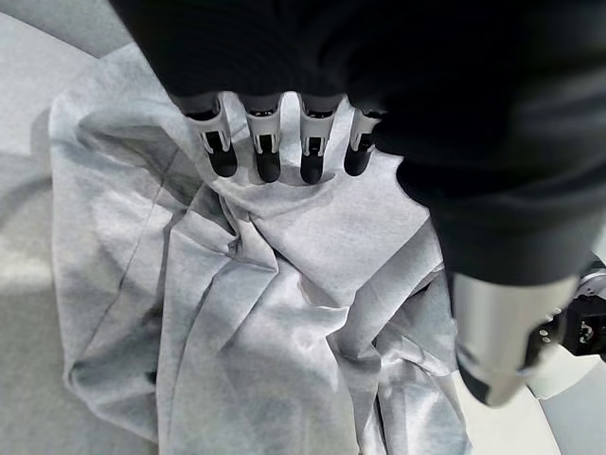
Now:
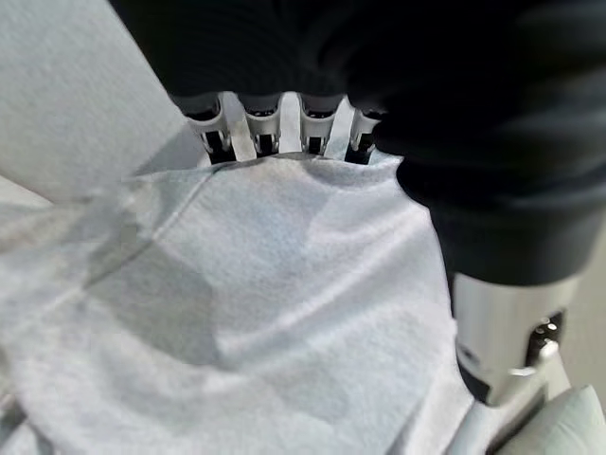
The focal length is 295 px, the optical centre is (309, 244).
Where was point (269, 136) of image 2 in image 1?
on the gripper
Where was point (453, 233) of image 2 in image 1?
on the gripper
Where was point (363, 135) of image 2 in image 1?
on the gripper
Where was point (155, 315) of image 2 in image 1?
hidden
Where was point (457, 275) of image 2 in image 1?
on the gripper
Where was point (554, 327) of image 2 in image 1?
on the gripper
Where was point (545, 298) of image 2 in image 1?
on the gripper
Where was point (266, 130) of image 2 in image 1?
on the gripper
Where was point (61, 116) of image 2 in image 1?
out of view
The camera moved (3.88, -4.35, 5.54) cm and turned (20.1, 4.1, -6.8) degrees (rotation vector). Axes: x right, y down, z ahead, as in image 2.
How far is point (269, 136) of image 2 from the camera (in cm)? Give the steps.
In image 1: it moves with the camera, so can't triangulate
Depth ≈ 14.3 cm
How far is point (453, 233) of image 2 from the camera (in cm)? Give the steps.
In image 1: it moves with the camera, so can't triangulate
Depth ≈ 6.6 cm
